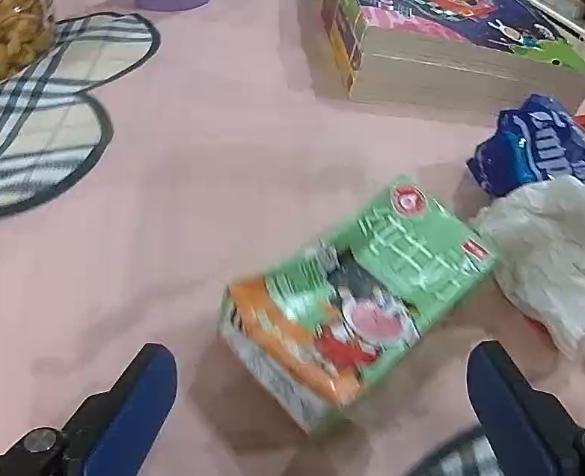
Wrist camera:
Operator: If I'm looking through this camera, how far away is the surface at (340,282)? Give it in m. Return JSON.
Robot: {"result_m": 0.131}
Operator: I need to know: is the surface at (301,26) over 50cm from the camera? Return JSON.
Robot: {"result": false}
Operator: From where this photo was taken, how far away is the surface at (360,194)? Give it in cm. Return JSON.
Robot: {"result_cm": 19.7}
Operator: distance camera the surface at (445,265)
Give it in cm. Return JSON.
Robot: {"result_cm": 14.0}
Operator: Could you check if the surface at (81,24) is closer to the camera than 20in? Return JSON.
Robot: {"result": true}
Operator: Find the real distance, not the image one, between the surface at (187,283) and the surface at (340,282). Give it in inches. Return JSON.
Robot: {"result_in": 2.2}
